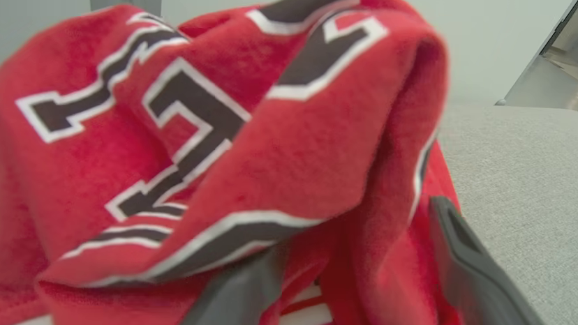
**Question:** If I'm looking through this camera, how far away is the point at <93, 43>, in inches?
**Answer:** 4.9 in

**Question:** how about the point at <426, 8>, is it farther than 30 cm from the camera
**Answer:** yes

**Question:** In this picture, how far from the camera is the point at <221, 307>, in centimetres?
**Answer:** 7.1 cm

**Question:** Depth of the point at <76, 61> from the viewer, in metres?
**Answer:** 0.120 m

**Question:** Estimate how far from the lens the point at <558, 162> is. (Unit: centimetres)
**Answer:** 37.6 cm

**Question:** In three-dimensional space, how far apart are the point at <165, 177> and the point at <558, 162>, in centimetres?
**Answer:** 46.1 cm

